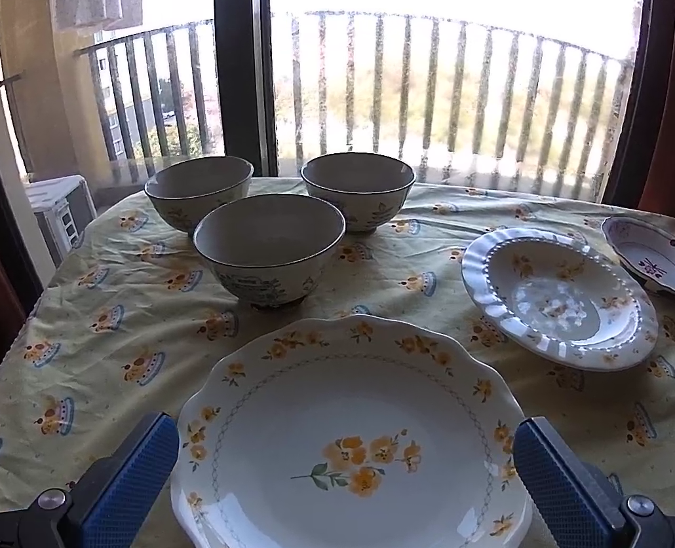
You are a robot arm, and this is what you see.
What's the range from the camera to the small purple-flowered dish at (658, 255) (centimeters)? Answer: about 42.7 centimeters
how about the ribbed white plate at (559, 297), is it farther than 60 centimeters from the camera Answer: no
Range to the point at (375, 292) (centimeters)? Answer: about 36.4 centimeters
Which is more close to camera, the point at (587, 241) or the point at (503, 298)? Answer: the point at (503, 298)
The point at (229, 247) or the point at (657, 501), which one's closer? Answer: the point at (657, 501)
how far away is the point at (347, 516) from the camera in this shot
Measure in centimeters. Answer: about 20.0 centimeters
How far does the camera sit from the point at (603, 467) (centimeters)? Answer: about 21.4 centimeters
